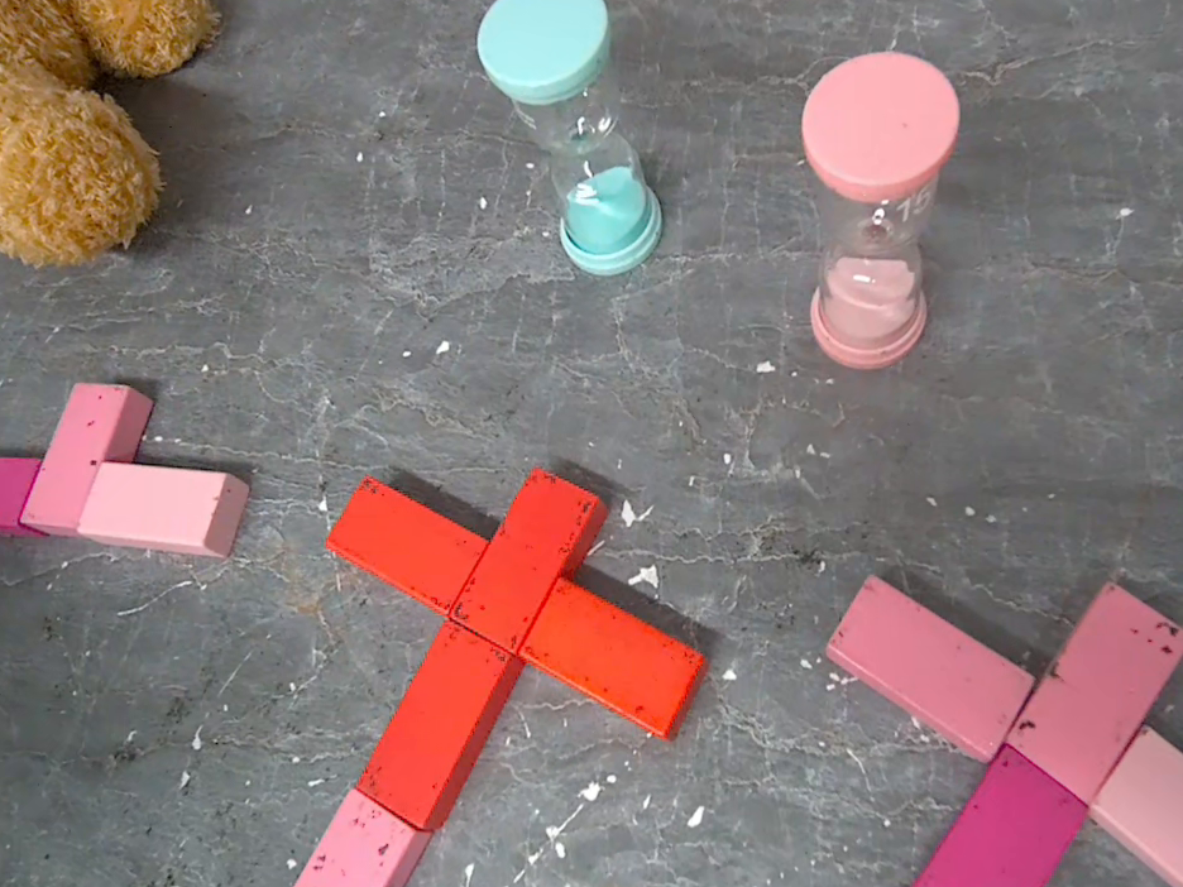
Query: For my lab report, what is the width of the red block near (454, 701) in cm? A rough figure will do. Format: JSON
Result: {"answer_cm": 3}
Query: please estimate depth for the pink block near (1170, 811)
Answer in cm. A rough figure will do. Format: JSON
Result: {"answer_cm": 25}
